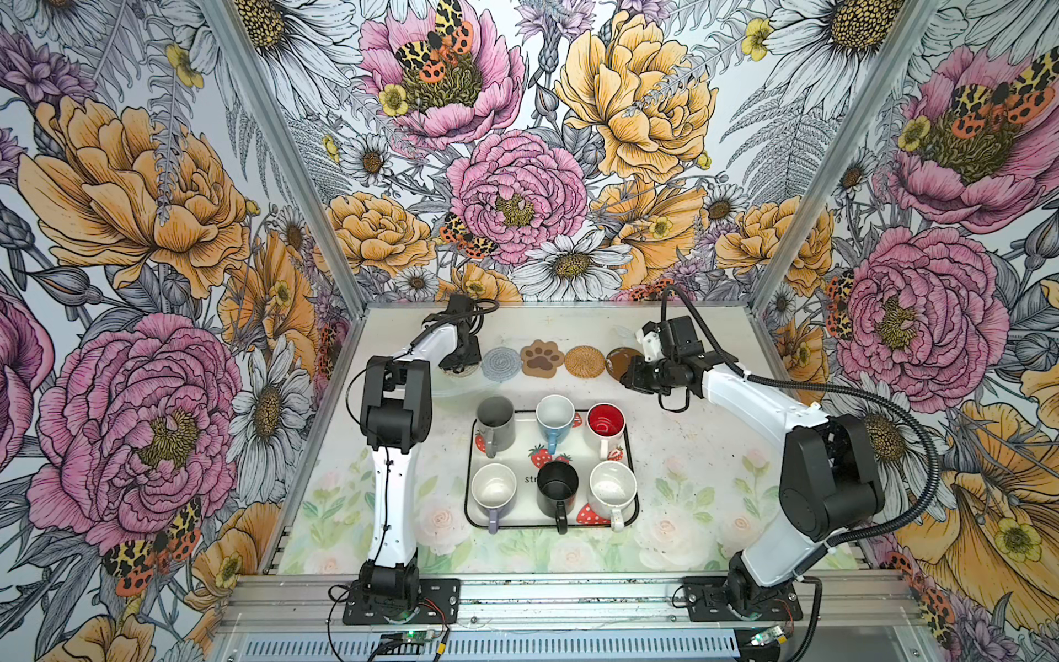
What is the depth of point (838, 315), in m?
0.95
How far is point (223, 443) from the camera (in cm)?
74.4
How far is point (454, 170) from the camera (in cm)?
97.6
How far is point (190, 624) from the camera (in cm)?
66.9
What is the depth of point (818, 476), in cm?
47.1
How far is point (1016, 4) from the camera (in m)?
0.60
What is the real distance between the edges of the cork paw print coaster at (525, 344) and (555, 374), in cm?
12.2
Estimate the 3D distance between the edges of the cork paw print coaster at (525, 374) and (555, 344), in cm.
12.3
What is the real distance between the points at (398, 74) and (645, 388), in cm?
79.2
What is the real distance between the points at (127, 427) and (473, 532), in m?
0.56
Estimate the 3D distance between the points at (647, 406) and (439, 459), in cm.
50.5
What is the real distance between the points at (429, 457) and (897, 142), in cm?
113.6
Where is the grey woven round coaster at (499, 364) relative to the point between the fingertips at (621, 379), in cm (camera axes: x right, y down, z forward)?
-28.8, -2.6, 16.9
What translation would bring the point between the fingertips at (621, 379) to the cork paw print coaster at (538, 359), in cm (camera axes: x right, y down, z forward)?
-18.5, -3.8, 18.6
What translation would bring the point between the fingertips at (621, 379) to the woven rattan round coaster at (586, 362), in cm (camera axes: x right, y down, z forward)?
-5.8, -3.0, 18.0
